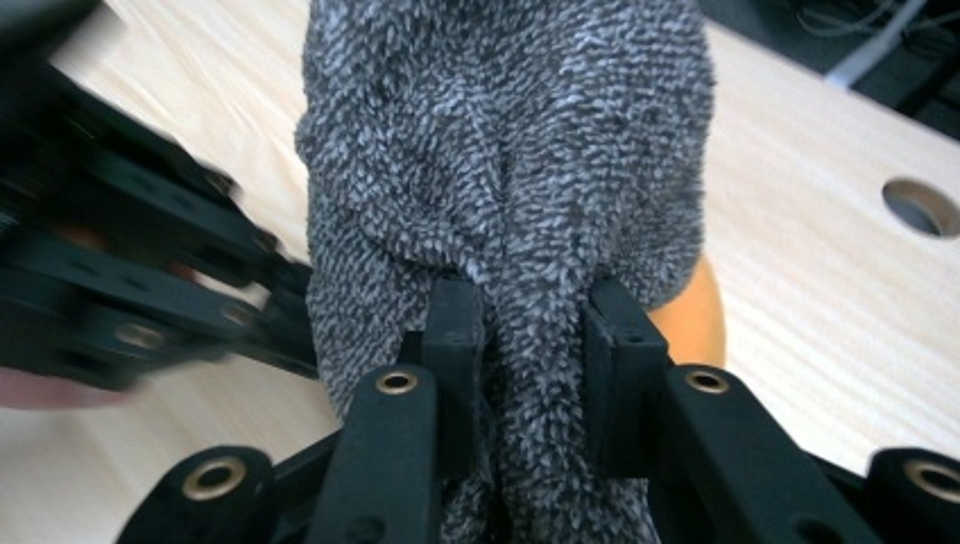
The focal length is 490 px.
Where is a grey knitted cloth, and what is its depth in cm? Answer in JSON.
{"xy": [501, 130], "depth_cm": 9.0}
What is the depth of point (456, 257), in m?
0.09
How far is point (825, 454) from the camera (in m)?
0.22
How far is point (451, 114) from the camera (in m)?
0.09
